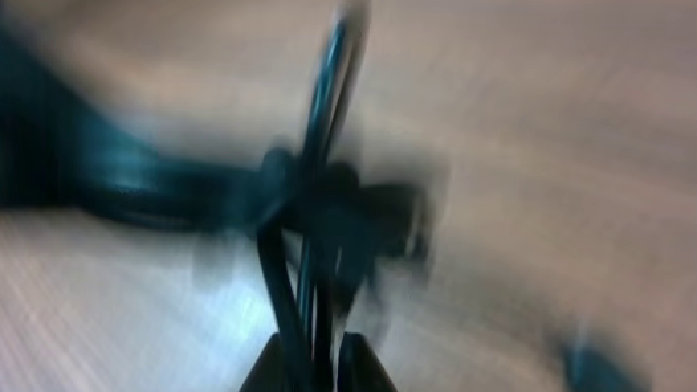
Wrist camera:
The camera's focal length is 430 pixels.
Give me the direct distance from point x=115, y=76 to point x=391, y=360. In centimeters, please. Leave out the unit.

42.7

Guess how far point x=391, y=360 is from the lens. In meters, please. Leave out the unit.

0.221

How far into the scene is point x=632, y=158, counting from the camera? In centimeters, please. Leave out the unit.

27.3

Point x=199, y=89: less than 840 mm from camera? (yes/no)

Yes.

